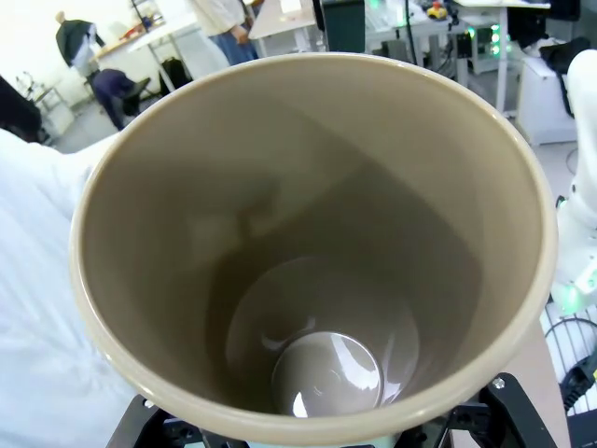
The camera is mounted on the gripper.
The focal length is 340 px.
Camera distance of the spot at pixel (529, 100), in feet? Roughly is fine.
approximately 5 ft
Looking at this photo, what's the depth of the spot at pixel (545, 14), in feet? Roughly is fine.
approximately 5 ft
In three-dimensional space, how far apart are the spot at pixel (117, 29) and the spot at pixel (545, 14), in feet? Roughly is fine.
approximately 16 ft
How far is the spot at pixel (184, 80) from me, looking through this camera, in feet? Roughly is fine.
approximately 12 ft
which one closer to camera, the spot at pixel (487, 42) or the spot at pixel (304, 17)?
the spot at pixel (304, 17)
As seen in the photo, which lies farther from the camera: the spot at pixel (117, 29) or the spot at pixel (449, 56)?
the spot at pixel (117, 29)
